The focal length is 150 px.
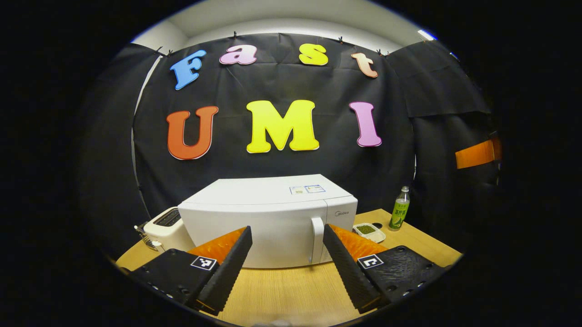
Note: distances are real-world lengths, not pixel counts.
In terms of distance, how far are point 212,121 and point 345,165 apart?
66.8 centimetres

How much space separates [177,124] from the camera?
1.710ft

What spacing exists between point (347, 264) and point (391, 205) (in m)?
0.922

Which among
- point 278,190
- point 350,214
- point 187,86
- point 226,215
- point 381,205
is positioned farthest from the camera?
point 381,205

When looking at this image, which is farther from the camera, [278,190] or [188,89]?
[188,89]

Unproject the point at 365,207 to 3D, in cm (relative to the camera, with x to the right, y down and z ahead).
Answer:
(41.8, 26.6, 70.5)

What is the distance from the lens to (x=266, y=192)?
339 millimetres

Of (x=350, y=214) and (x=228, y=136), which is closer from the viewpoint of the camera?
(x=350, y=214)

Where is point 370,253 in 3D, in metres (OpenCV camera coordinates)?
(0.058, 0.072, 0.075)

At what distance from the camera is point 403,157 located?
2.291ft

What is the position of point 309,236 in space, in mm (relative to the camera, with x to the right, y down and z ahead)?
(40, 168, 267)

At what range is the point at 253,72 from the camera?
1.910ft

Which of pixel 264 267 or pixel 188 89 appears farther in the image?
pixel 188 89

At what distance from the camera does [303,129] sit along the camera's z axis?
0.644m

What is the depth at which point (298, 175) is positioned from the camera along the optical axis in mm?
649

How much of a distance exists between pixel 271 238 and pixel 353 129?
2.132ft

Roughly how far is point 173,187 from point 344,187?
0.855 metres

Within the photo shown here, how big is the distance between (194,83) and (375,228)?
1131mm

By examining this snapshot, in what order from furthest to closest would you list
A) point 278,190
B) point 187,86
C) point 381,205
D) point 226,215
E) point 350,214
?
point 381,205 > point 187,86 > point 278,190 > point 350,214 > point 226,215

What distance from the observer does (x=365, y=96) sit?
2.160 ft

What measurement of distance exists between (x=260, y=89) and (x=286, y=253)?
734mm

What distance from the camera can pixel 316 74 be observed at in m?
0.638

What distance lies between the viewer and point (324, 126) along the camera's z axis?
0.657 meters
